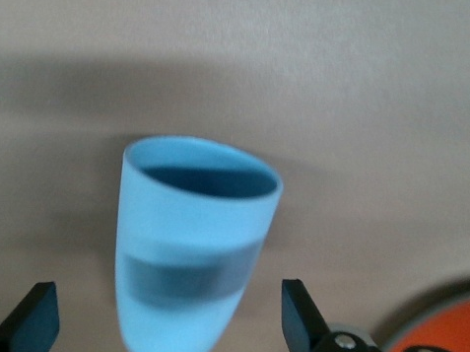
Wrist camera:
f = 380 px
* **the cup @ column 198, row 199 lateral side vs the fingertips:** right
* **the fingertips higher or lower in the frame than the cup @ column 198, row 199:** lower
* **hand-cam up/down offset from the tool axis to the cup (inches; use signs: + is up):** +1.6
